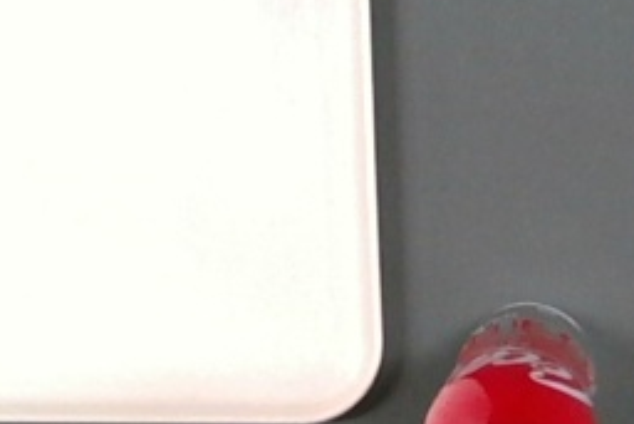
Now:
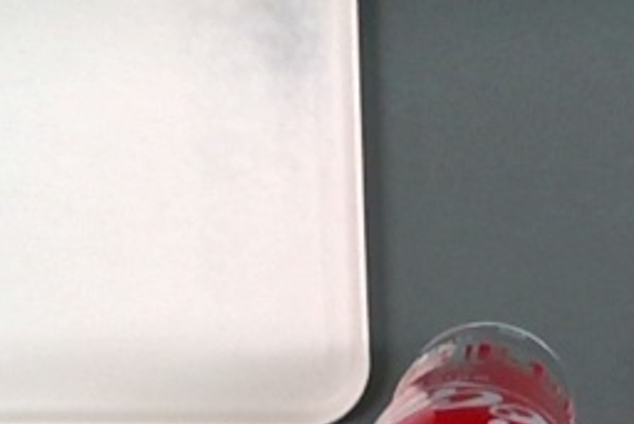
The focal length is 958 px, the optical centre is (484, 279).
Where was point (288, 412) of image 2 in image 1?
[286, 404]
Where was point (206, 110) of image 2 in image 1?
[185, 32]
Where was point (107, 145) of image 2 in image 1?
[68, 77]
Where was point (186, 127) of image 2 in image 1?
[162, 54]
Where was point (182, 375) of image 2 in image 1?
[158, 358]
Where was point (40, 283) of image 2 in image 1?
out of view
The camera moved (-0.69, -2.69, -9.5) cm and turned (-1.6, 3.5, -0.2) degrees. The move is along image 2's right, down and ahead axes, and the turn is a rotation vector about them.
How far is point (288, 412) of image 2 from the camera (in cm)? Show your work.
Match in image 1: (286, 404)
Lens distortion: small
With the camera's turn undone = (286, 404) rotated by (1.6, -3.5, 0.2) degrees = (224, 378)
Shift in x = 224 − 288 = -64 px
Pixels from centre = 224 − 484 = -260 px
Depth = (focal length × move right − pixels from centre × move ahead) ÷ shift = (958 × (-0.69) − (-260) × (-9.5)) ÷ (-64) = (-661.02 − 2470) ÷ (-64) = -3131.02 ÷ (-64) = 48.9 cm
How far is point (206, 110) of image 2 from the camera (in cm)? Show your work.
Match in image 1: (185, 32)
Lens distortion: small
With the camera's turn undone = (185, 32) rotated by (1.6, -3.5, 0.2) degrees = (118, -4)
Shift in y = -4 − 110 = -114 px
Pixels from centre = -4 − 279 = -283 px
Depth = (focal length × move down − pixels from centre × move ahead) ÷ shift = (958 × (-2.69) − (-283) × (-9.5)) ÷ (-114) = (-2577.02 − 2688.5) ÷ (-114) = -5265.52 ÷ (-114) = 46.2 cm
